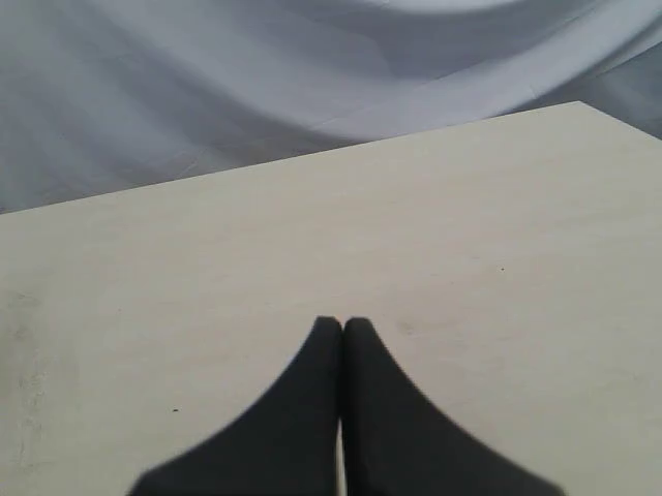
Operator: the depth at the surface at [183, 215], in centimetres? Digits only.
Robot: 60
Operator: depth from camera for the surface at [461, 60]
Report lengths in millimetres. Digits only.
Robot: 1257
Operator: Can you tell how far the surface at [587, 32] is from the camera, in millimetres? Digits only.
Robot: 1286
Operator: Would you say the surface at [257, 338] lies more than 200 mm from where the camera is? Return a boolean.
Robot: true
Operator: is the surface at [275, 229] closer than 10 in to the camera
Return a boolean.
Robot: false
